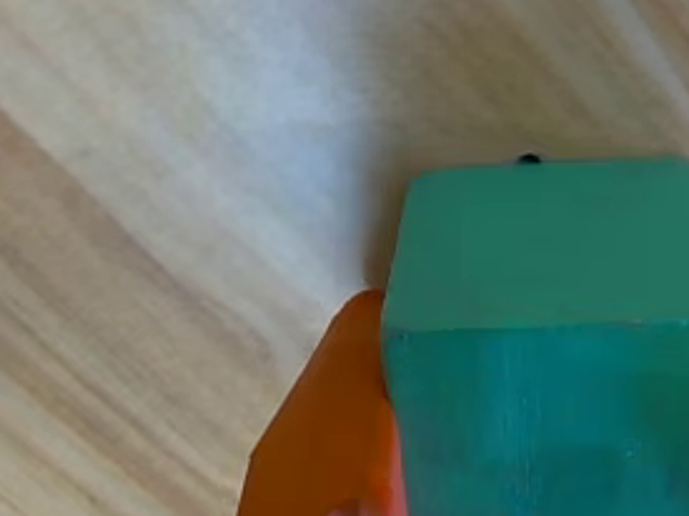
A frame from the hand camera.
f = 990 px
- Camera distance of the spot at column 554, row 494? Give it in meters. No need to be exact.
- approximately 0.11 meters
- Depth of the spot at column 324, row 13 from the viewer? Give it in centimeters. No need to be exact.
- approximately 13 centimeters
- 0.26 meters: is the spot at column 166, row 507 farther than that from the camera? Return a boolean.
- false
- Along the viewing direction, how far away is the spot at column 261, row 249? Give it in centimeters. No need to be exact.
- approximately 15 centimeters
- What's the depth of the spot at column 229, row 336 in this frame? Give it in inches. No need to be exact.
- approximately 6 inches
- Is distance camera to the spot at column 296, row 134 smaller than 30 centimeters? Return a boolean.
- true
